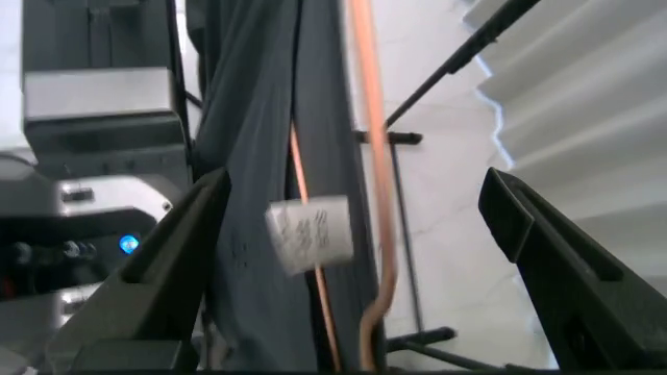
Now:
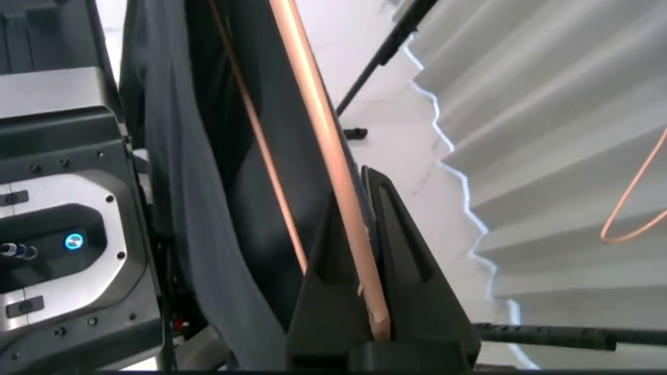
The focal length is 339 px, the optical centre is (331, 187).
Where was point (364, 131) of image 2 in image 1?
[419, 137]
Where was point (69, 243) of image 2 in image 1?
[124, 245]
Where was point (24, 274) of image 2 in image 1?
[83, 273]
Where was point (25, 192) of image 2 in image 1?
[91, 190]
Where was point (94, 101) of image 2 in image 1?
[163, 104]
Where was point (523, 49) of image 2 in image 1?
[613, 68]
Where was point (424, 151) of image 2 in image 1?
[479, 165]
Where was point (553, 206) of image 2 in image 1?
[620, 247]
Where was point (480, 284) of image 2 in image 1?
[520, 314]
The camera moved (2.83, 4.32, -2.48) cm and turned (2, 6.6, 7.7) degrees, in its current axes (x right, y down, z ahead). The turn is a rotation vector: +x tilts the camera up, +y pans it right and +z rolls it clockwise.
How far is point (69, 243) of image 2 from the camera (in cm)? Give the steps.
Match in image 1: (124, 245)
Lens distortion: small
Corrected for the turn = (124, 245) rotated by (-2, -6.6, -7.7) degrees = (76, 295)
Disparity in y = 295 - 243 = 52 px
Pixels from centre = 295 - 187 = 108 px
Depth = (focal length * move down - pixels from centre * move ahead) / disparity = (339 * 4.32 - 108 * (-2.48)) / 52 = (1464.48 - (-267.84)) / 52 = 1732.32 / 52 = 33.3 cm
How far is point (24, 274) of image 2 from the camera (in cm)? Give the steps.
Match in image 1: (83, 273)
Lens distortion: small
Corrected for the turn = (83, 273) rotated by (-2, -6.6, -7.7) degrees = (31, 334)
Disparity in y = 334 - 274 = 60 px
Pixels from centre = 334 - 187 = 147 px
Depth = (focal length * move down - pixels from centre * move ahead) / disparity = (339 * 4.32 - 147 * (-2.48)) / 60 = (1464.48 - (-364.56)) / 60 = 1829.04 / 60 = 30.5 cm
